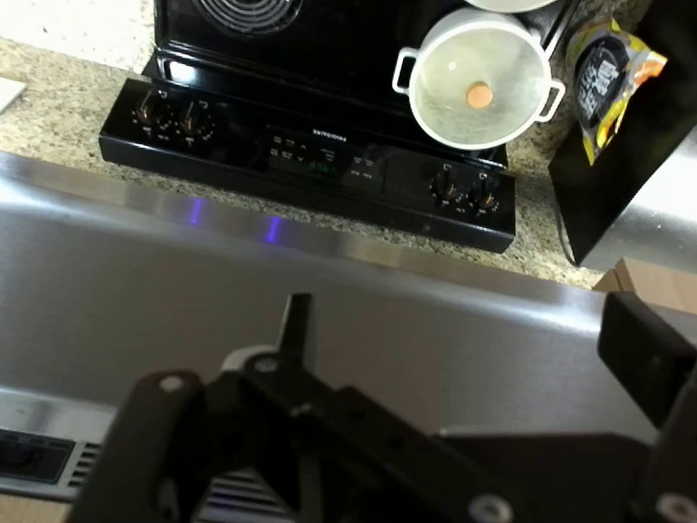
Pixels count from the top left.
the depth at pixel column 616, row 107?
82.6 centimeters
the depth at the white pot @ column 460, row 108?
93.7 centimeters
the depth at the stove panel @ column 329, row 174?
93.8 centimeters
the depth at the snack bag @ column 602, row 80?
85.5 centimeters
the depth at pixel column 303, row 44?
93.5 centimeters
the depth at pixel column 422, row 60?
84.9 centimeters
